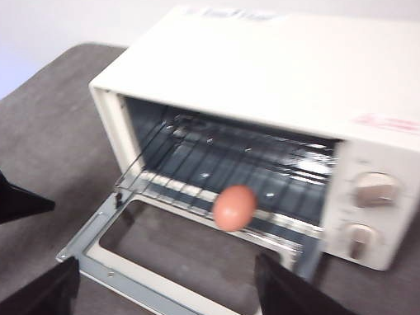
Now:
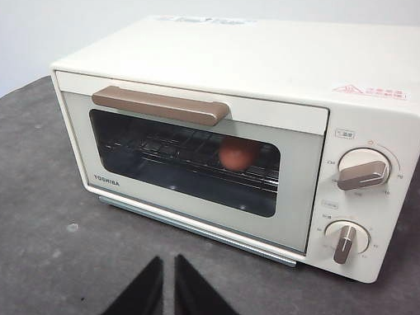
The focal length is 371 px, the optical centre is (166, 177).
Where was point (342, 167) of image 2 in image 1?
[356, 185]
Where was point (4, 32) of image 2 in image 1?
[28, 6]
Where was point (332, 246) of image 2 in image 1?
[347, 242]
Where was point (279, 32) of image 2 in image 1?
[304, 36]
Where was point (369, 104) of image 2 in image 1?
[381, 139]
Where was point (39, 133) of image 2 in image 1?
[75, 117]
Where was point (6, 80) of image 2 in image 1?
[33, 52]
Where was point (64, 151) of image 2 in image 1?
[101, 135]
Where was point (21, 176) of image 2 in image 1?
[67, 164]
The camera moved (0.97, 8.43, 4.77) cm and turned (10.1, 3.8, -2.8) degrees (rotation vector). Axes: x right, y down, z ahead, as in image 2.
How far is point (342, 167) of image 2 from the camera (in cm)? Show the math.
Same point in image 1: (356, 185)
Lens distortion: small
Without the rotation = (356, 185) rotated by (-10.1, -3.8, 2.8) degrees = (327, 259)
Shift in y = 259 - 167 = 92 px
Pixels from centre = 259 - 177 = 82 px
Depth = (focal length * move down - pixels from centre * move ahead) / shift = (371 * 8.43 - 82 * 4.77) / 92 = (3127.53 - 391.14) / 92 = 2736.39 / 92 = 29.7 cm
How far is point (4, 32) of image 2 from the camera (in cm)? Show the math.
Same point in image 1: (28, 6)
Lens distortion: small
Without the rotation = (28, 6) rotated by (-10.1, -3.8, 2.8) degrees = (16, 70)
Shift in y = 70 - 32 = 38 px
Pixels from centre = 70 - 177 = -107 px
Depth = (focal length * move down - pixels from centre * move ahead) / shift = (371 * 8.43 - (-107) * 4.77) / 38 = (3127.53 - (-510.39)) / 38 = 3637.92 / 38 = 95.7 cm
